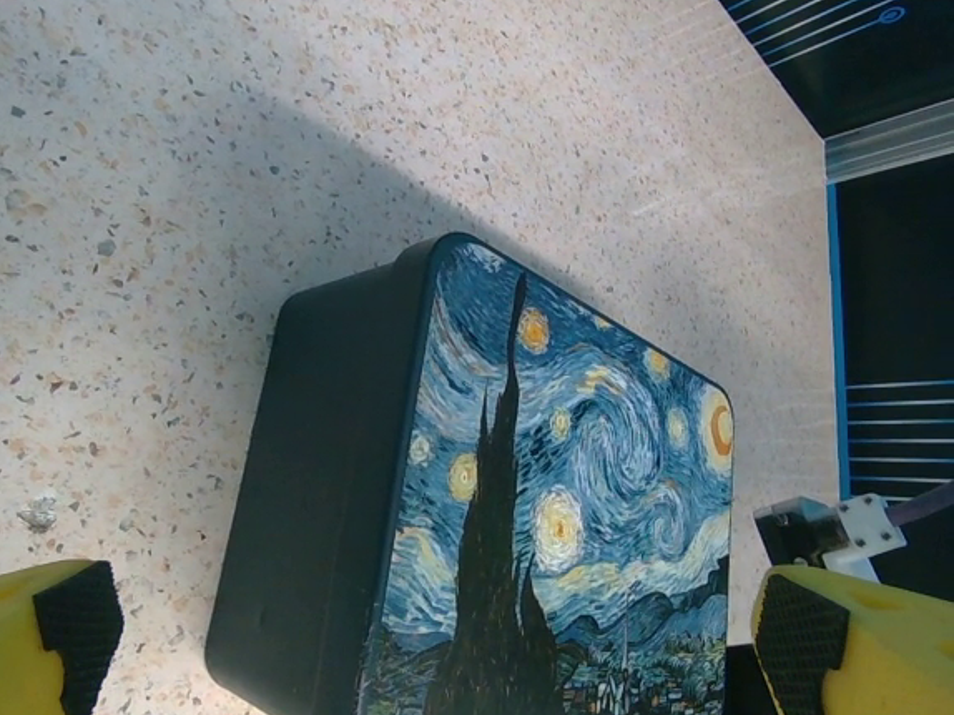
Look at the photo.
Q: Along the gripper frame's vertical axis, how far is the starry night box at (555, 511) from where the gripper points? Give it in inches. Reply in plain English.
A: The up/down offset of the starry night box at (555, 511) from the tool axis, in the gripper's own frame, is 1.7 inches down.
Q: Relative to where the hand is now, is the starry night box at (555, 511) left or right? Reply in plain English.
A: The starry night box at (555, 511) lies to the gripper's right.
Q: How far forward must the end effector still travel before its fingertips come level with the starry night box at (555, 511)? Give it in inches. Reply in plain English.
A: The along-axis distance from the fingertips to the starry night box at (555, 511) works out to 2.8 inches.
